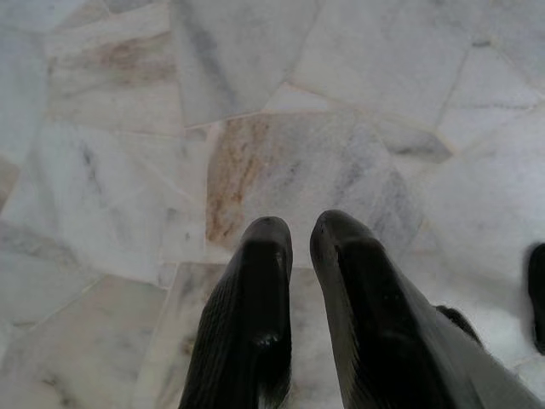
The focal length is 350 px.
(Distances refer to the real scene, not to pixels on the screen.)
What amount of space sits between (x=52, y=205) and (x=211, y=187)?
0.427m

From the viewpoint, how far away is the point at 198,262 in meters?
0.754

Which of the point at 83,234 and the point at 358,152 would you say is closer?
the point at 358,152

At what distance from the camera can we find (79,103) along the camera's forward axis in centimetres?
86.1

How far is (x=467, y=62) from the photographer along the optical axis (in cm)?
69.1

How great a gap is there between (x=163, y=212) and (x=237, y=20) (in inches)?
18.60

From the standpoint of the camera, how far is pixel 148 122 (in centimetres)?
81.5

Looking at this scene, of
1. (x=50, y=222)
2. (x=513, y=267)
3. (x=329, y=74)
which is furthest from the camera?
(x=50, y=222)

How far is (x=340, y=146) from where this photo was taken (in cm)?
71.9

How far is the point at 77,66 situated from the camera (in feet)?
2.852

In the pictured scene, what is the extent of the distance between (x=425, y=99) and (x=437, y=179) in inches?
6.53

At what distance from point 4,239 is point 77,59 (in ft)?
1.617

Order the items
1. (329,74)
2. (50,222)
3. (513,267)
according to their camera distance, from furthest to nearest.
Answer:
(50,222) → (329,74) → (513,267)

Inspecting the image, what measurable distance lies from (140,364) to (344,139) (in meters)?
0.678

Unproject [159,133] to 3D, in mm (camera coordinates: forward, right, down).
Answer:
(804, -271, -168)

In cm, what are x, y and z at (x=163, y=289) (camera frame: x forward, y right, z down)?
(77.0, -25.0, 18.7)

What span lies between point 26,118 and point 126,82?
0.938ft

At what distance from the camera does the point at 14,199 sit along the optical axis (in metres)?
0.873

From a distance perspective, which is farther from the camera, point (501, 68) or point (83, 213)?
point (83, 213)

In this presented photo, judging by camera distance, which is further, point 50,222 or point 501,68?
point 50,222

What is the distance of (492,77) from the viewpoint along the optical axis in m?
0.680

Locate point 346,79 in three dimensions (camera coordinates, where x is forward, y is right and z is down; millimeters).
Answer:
(732, 148, -267)

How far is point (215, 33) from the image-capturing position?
2.636 ft
